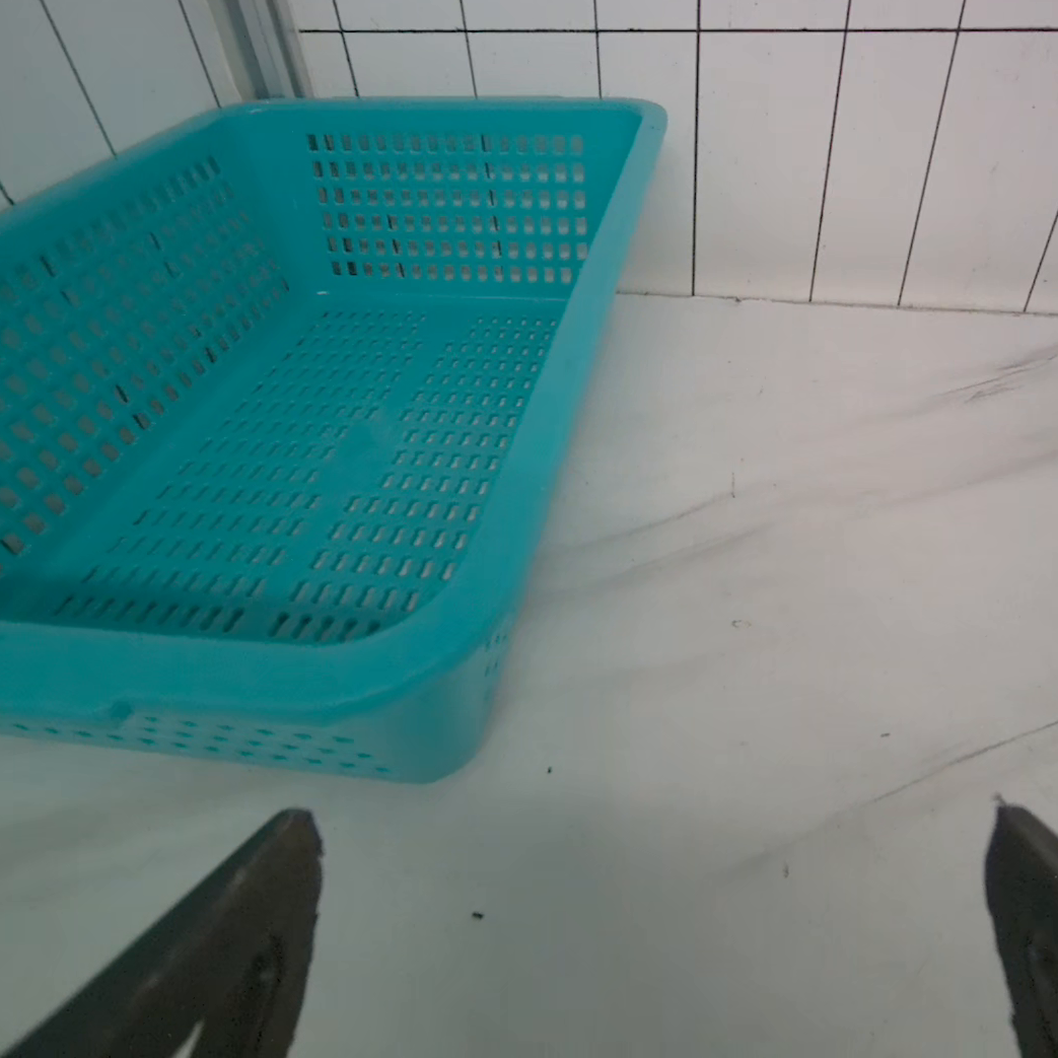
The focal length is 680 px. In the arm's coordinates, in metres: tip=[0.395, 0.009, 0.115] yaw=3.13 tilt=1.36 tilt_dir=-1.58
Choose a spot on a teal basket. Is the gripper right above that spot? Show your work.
Teal basket: at (127, 485)
Spot straight below the gripper: (633, 1046)
Gap right in the picture ≈ -0.224 m
Gap up in the picture ≈ 0.185 m
Picture right, in the arm's axes = (cos(yaw), sin(yaw)) = (cos(3.13), sin(3.13)) = (-1.000, 0.012)
Picture up, in the arm's axes = (-sin(yaw), cos(yaw)) = (-0.012, -1.000)
Move = gap right × picture right + gap up × picture up = -0.224 × (-1.000, 0.012) + 0.185 × (-0.012, -1.000) = (0.222, -0.188) m
New position = tip + move = (0.395, 0.009) + (0.222, -0.188) = (0.617, -0.179) m
Length of the move = √(0.222² + (-0.188)²) = 0.291 m
Lined up (within 0.02 m)? 0.291 ≥ 0.02, so no
